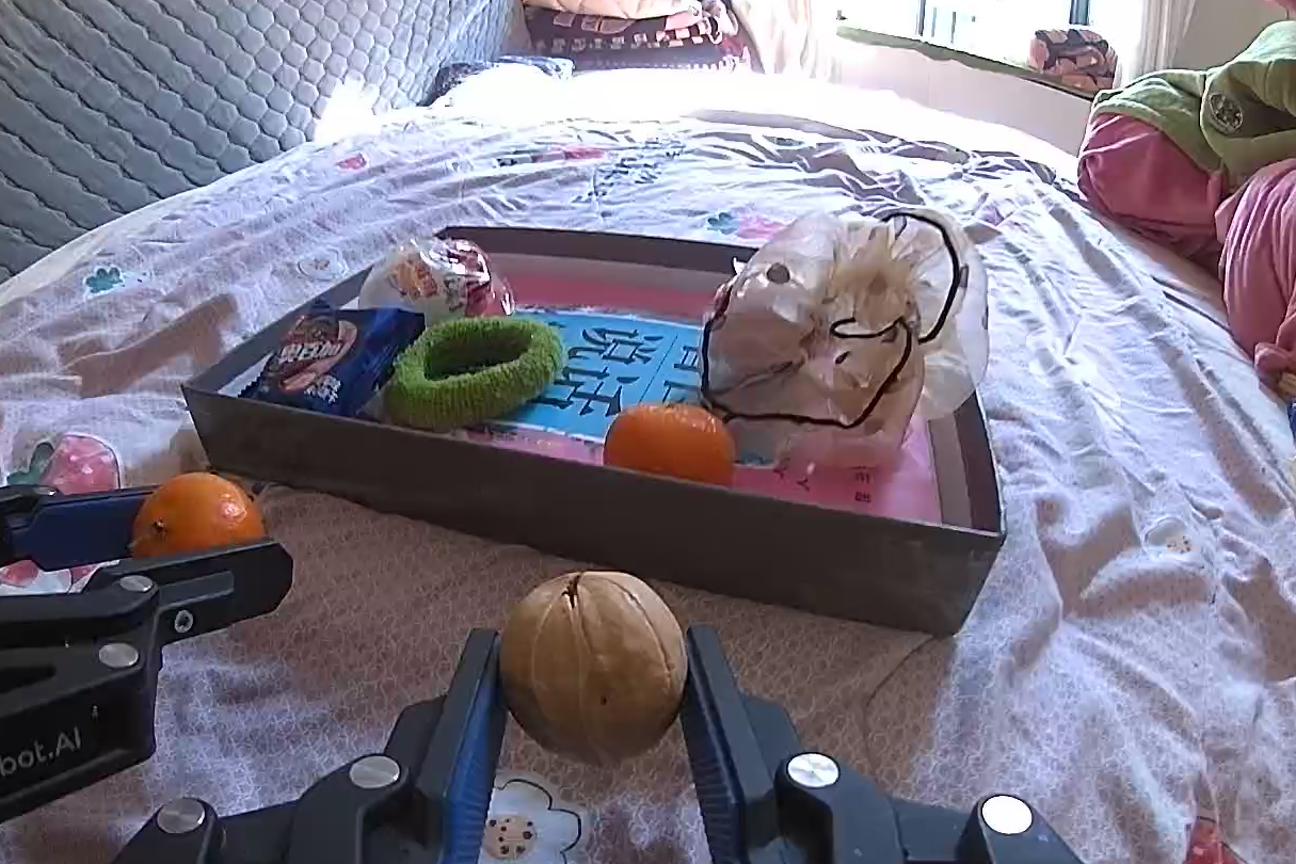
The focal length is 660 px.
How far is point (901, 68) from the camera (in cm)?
211.1
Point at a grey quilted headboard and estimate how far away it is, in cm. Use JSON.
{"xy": [120, 52], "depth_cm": 53.5}
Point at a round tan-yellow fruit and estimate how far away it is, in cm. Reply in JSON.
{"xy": [593, 649], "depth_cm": 9.9}
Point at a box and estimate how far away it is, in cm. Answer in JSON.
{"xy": [890, 572], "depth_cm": 16.5}
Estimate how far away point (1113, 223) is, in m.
0.620
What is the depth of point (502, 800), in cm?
14.3
